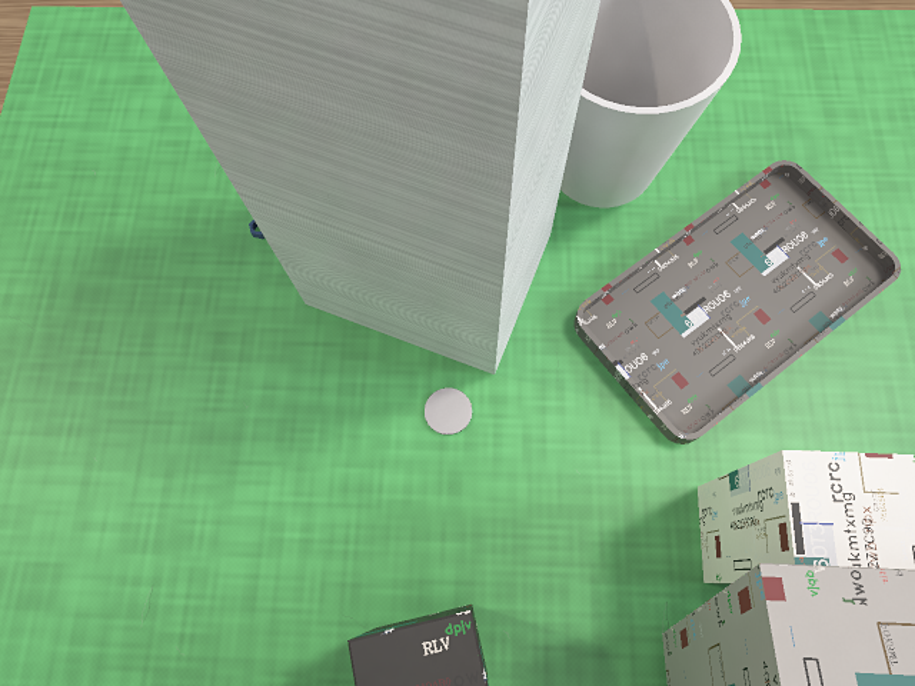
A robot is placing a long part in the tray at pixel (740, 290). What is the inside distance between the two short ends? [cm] 14cm
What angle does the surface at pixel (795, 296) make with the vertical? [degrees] 90 degrees
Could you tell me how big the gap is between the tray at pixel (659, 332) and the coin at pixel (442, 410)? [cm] 6cm
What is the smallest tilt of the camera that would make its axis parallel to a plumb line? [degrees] 19 degrees
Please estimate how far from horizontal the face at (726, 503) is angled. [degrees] 90 degrees
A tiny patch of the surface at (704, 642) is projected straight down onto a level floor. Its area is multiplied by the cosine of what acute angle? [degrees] 90 degrees
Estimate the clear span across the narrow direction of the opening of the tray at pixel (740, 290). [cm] 8cm
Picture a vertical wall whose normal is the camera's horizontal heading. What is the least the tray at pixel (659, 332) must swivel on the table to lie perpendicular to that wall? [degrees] 57 degrees
